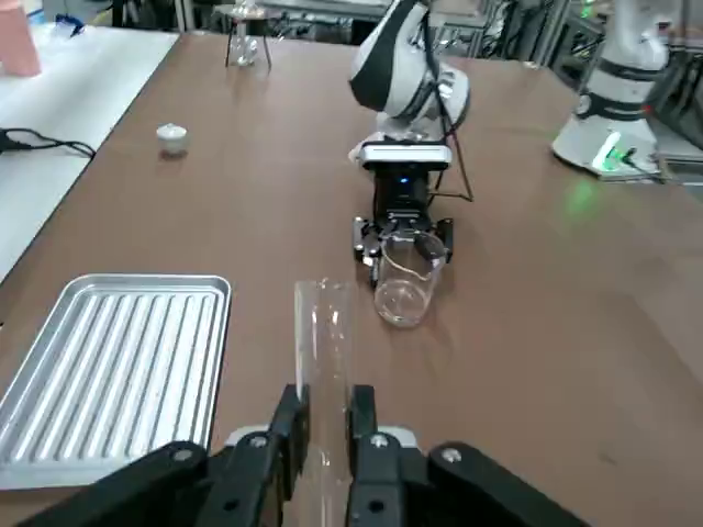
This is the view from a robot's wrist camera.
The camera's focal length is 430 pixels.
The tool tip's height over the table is 27.0 cm.
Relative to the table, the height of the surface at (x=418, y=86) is 21.4 cm.
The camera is 41.4 cm above the table.
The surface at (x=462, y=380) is 0.0 cm above the table.
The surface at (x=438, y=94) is 20.6 cm above the table.
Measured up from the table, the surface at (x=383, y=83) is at 21.3 cm.
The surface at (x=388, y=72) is 22.7 cm above the table.
